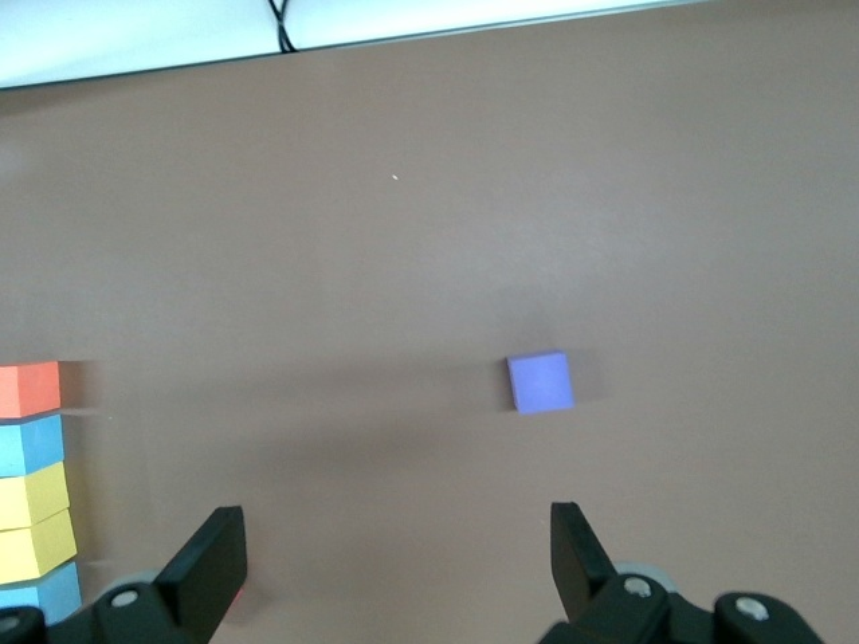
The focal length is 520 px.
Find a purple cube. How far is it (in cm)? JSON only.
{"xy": [540, 383], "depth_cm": 56.4}
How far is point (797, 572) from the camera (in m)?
0.613
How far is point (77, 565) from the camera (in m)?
0.671
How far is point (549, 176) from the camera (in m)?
0.608
